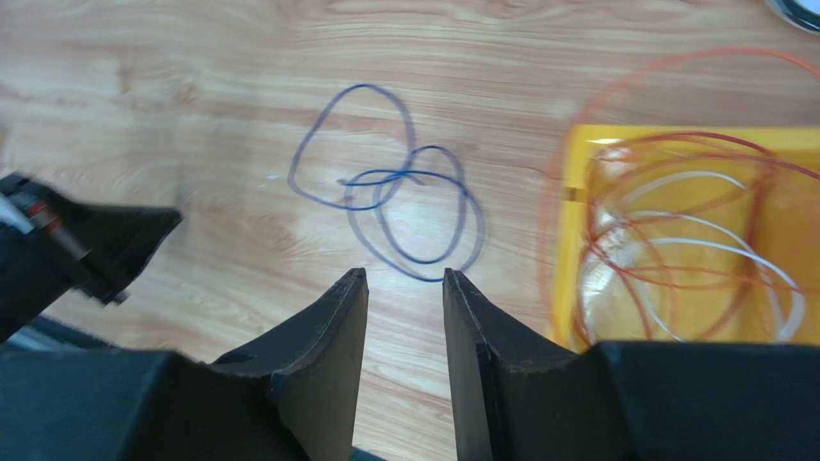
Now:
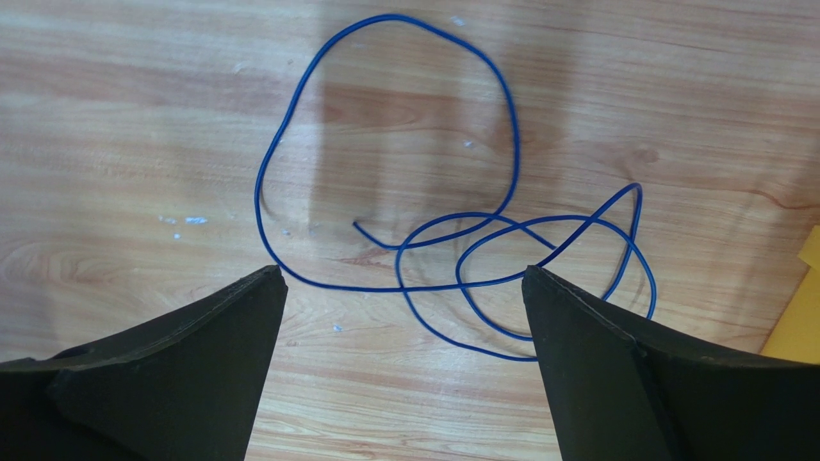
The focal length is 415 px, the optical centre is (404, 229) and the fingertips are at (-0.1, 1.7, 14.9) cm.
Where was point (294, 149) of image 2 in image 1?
[318, 142]
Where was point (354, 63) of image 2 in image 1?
[347, 104]
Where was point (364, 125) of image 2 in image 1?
[349, 131]
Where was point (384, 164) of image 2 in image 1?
[354, 150]
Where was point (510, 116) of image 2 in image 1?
[408, 127]
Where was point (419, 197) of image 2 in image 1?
[367, 166]
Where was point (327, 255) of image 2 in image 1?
[323, 199]
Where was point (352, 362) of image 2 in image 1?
[327, 276]
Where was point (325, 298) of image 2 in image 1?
[319, 227]
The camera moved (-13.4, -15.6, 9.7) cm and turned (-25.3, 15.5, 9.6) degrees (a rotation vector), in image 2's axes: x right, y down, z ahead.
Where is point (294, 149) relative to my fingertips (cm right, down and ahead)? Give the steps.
Same point in image 1: (318, 142)
Lens distortion: small
Without the rotation = (318, 142) rotated by (25.3, -15.5, -9.6) degrees = (113, -78)
Shift in y = -78 - 149 = -227 px
Pixels from centre = -78 - 229 = -307 px
Depth = (focal length · move down - pixels from centre · move ahead) / shift = (415 · (-15.6) - (-307) · 9.7) / (-227) = (-6474 - (-2977.9)) / (-227) = -3496.1 / (-227) = 15.4 cm
Right of the camera = (x - centre x) · depth / focal length = (294 - 404) · 15.4 / 415 = -4.1 cm
Down from the camera = (y - centre y) · depth / focal length = (149 - 229) · 15.4 / 415 = -3.0 cm
Offset = (right, down, depth) - fingertips = (-4.1, -3.0, 15.4) - (-0.1, 1.7, 14.9) = (-4.0, -4.7, 0.5) cm
If I closed now, would that point be between the fingertips? no
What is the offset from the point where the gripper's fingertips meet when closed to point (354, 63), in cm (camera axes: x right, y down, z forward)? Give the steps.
Same point in image 1: (347, 104)
Lens distortion: small
Without the rotation = (347, 104) rotated by (25.3, -15.5, -9.6) degrees = (137, -145)
Shift in x = 137 - 354 = -217 px
Pixels from centre = 137 - 404 = -267 px
Depth = (focal length · move right - pixels from centre · move ahead) / shift = (415 · (-13.4) - (-267) · 9.7) / (-217) = (-5561 - (-2589.9)) / (-217) = -2971.1 / (-217) = 13.7 cm
Right of the camera = (x - centre x) · depth / focal length = (354 - 404) · 13.7 / 415 = -1.7 cm
Down from the camera = (y - centre y) · depth / focal length = (63 - 229) · 13.7 / 415 = -5.5 cm
Offset = (right, down, depth) - fingertips = (-1.7, -5.5, 13.7) - (-0.1, 1.7, 14.9) = (-1.6, -7.2, -1.2) cm
If I closed now, would that point be between the fingertips? no
